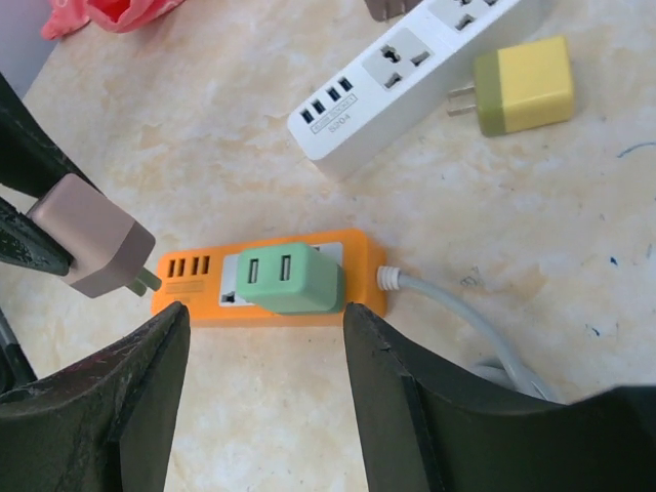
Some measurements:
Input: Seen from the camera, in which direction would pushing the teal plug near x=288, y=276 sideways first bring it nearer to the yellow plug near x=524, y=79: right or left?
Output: right
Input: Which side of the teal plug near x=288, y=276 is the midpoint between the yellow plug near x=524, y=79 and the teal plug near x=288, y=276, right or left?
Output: right
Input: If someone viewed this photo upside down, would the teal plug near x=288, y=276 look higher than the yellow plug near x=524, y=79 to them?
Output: yes
